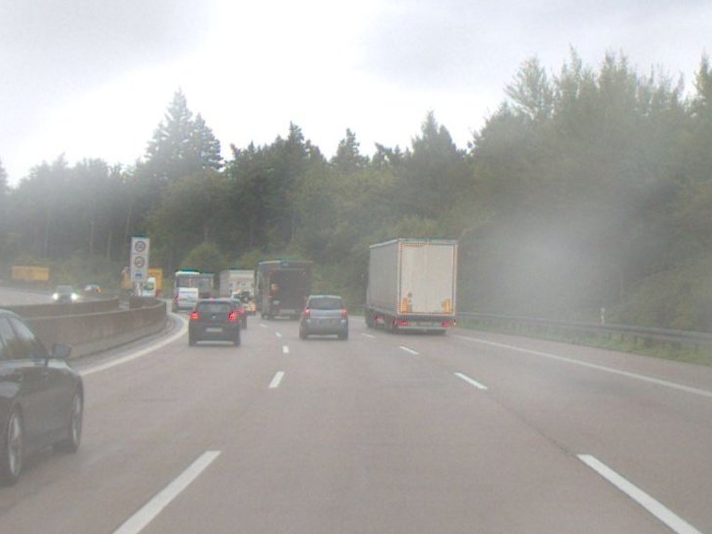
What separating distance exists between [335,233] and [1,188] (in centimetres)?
5721

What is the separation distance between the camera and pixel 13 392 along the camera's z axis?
1074 cm

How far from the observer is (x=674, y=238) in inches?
2853

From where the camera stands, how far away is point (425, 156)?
67.7m

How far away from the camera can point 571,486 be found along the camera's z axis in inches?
513

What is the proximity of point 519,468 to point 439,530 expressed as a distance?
396cm

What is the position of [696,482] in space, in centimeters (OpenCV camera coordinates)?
(289, 174, 1331)

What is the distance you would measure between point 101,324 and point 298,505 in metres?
2.04

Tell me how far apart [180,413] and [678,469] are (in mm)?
8671

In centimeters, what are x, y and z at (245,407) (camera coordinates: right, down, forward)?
(-154, 188, 2234)

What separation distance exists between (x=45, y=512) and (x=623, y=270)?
215ft

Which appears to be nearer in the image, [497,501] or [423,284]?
[497,501]

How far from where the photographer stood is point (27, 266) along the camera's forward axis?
10.7 m

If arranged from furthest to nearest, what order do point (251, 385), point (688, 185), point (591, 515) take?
point (688, 185) > point (251, 385) > point (591, 515)

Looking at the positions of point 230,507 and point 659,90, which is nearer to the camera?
point 230,507

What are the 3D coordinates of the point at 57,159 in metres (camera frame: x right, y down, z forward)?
(-1.99, -0.68, 10.78)

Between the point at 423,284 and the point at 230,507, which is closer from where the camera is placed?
the point at 230,507

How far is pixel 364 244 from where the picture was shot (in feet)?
223

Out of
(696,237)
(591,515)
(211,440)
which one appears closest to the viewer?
(591,515)

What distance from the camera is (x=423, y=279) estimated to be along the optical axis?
6769 centimetres

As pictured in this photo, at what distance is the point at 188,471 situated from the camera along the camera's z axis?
14.1 meters

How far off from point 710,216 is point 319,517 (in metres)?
56.0

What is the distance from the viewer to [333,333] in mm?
67706
